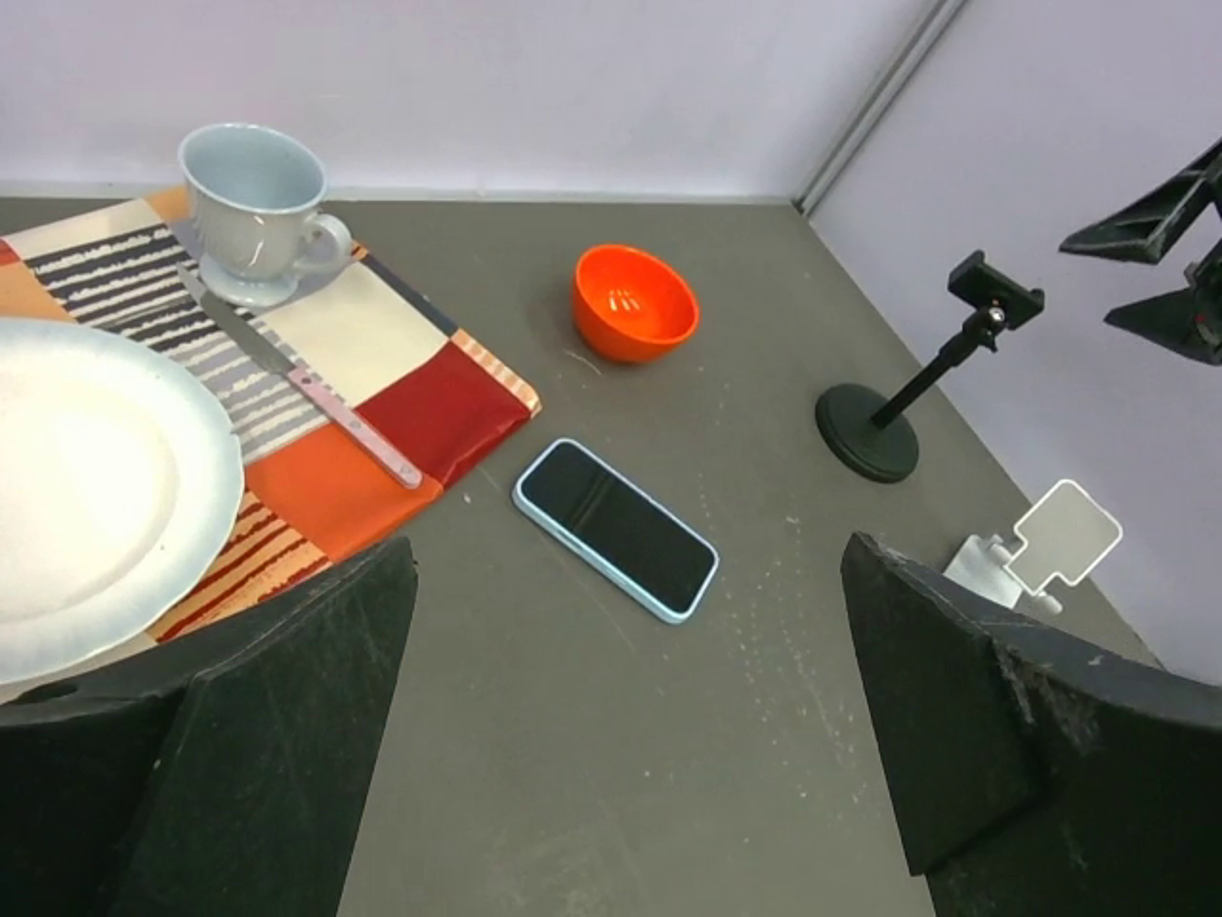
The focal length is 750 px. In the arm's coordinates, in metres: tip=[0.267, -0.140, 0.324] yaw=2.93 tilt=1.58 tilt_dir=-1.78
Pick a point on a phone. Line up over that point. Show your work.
Phone: at (569, 491)
Going straight down, the gripper lands at: (390, 874)
Gap right in the image ≈ 0.073 m
Gap up in the image ≈ 0.247 m
Image right, in the arm's axes = (cos(yaw), sin(yaw)) = (cos(2.93), sin(2.93)) = (-0.978, 0.210)
Image up, in the arm's axes = (-sin(yaw), cos(yaw)) = (-0.210, -0.978)
Move = gap right × image right + gap up × image up = 0.073 × (-0.978, 0.210) + 0.247 × (-0.210, -0.978) = (-0.123, -0.226) m
New position = tip + move = (0.267, -0.140) + (-0.123, -0.226) = (0.144, -0.366) m
Distance to move = √((-0.123)² + (-0.226)²) = 0.257 m
Lined up before moving (within 0.02 m)? 0.257 ≥ 0.02, so no
